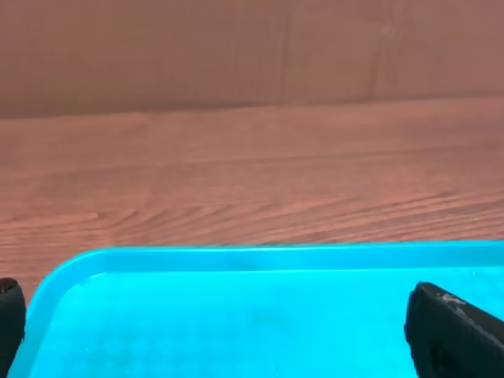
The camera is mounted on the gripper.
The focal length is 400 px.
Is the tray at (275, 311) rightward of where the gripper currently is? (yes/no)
Yes.
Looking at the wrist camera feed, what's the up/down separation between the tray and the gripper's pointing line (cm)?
I'd say 15.7 centimeters down.
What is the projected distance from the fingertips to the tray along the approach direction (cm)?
About 14.3 centimeters.
